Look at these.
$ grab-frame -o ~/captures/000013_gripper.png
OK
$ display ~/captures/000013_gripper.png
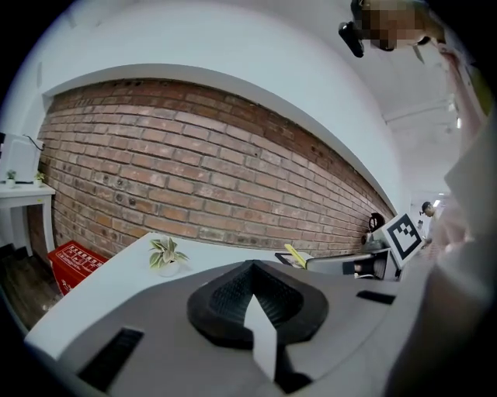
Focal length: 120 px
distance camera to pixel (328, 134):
52.1 cm
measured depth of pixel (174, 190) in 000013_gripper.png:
42.2 cm
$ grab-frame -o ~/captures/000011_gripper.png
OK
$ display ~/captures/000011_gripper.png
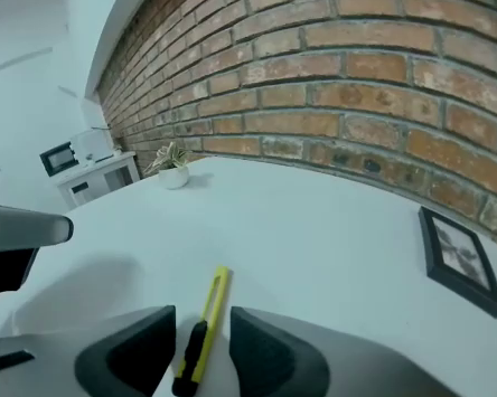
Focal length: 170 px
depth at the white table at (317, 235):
18.3 cm
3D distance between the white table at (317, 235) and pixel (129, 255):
21.3 cm
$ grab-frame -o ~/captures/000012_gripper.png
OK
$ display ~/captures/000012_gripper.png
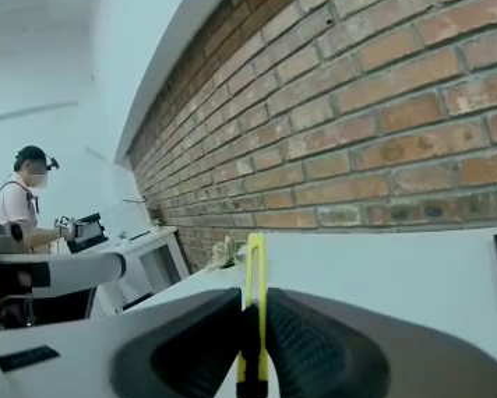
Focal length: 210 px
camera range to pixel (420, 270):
23.1 cm
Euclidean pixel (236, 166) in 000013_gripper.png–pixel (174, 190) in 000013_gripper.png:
28.1 cm
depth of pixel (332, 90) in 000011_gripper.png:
30.0 cm
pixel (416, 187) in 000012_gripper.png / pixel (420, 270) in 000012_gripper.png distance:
15.4 cm
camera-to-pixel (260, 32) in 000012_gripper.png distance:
43.9 cm
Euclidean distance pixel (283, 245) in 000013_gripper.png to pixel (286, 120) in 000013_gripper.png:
68.7 cm
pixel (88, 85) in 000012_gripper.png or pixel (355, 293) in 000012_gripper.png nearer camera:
pixel (355, 293) in 000012_gripper.png
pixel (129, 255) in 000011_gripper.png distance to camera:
15.1 cm
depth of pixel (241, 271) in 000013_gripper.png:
8.6 cm
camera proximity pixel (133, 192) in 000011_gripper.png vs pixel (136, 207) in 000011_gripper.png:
pixel (136, 207) in 000011_gripper.png
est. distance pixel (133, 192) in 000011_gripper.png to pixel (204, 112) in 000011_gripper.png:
34.3 cm
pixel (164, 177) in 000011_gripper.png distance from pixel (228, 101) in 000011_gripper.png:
29.3 cm
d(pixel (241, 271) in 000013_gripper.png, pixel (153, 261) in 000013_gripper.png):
22.0 cm
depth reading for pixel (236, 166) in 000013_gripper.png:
49.7 cm
